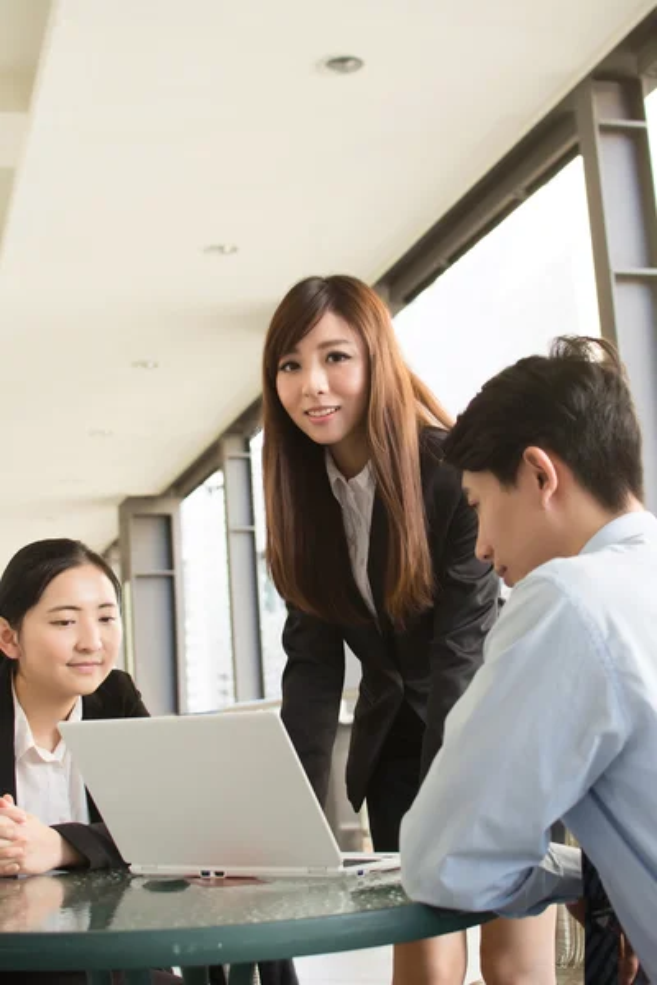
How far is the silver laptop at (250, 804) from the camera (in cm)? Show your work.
Edges: (61, 726), (397, 868)
Real size ≈ 37.8 cm
Apparent size = √((397 - 61)² + (868 - 726)²) = 365 px
Focal length ≈ 1330 px
Distance = focal length · real size / apparent size = 1330 · 37.8 / 365 = 137.7 cm
